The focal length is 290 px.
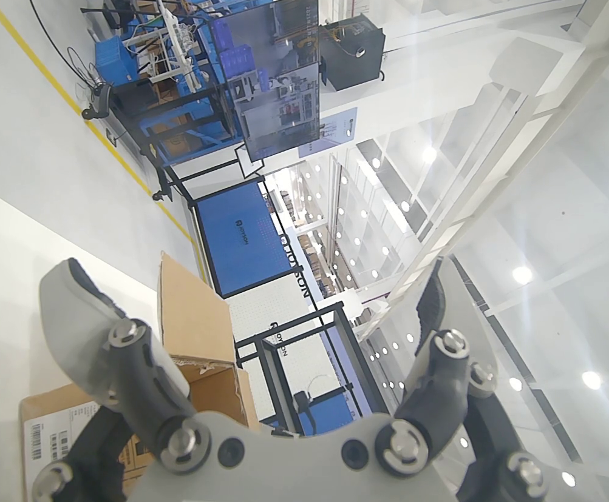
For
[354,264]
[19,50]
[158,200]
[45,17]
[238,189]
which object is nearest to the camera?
[19,50]

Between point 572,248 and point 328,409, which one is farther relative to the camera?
point 572,248

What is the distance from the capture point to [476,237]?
16.427ft

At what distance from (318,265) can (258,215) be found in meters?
2.632

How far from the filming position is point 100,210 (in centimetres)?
175.7

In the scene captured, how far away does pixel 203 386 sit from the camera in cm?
54.9

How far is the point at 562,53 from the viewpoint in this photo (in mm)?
2463

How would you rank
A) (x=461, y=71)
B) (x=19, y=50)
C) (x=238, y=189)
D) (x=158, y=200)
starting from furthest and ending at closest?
(x=238, y=189)
(x=461, y=71)
(x=158, y=200)
(x=19, y=50)

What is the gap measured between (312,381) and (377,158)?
4.346m

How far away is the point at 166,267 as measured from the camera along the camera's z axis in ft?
1.136

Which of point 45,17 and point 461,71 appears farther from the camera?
point 461,71

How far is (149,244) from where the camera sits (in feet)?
7.603

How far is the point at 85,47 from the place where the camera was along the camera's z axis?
231.9 centimetres

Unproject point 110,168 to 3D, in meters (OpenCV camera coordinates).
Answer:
(-1.461, -0.626, 2.100)

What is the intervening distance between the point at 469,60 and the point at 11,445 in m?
4.164

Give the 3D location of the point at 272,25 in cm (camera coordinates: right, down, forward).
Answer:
(-23.2, -167.4, 207.8)

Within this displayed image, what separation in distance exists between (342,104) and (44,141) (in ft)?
8.790

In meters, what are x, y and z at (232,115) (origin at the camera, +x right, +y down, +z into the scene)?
(-0.664, -1.260, 2.645)

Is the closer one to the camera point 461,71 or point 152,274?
point 152,274

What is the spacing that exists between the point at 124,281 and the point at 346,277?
20.234 ft

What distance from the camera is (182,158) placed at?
3.286 metres

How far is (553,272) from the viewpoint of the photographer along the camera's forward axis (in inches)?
154.09

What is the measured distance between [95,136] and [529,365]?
6593 millimetres
